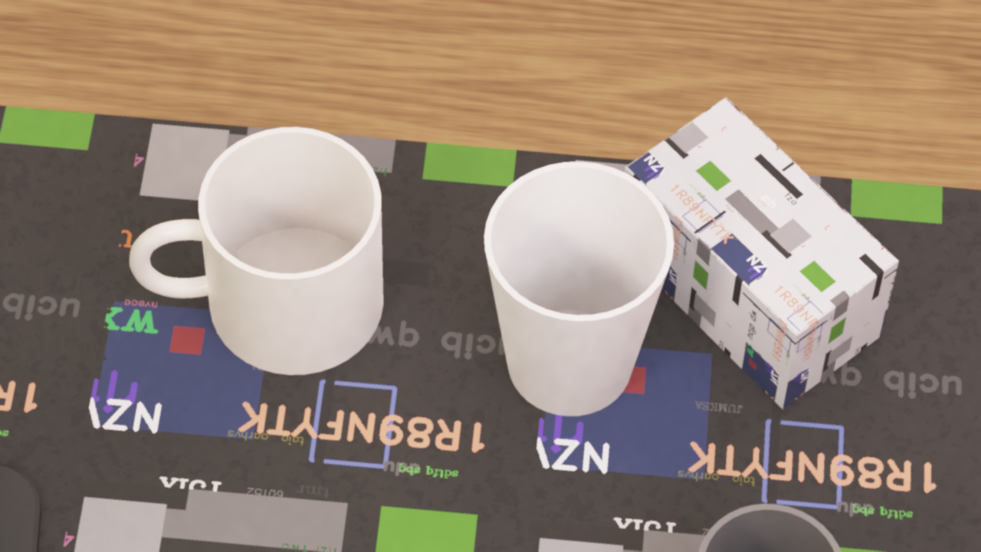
[request] Report the depth value at the box at (765, 254). (in feet)
[reply] approx. 5.0 feet
[request] Please determine how far apart the cup at (575, 268) and the mug at (283, 228) are. (in feet)
[reply] approx. 0.5 feet
[request] Let me check the distance from the surface at (901, 332) to the box at (765, 254). (in feet)
[reply] approx. 0.3 feet
[request] Guess how far the cup at (575, 268) is from the lens. (in feet)
[reply] approx. 5.1 feet
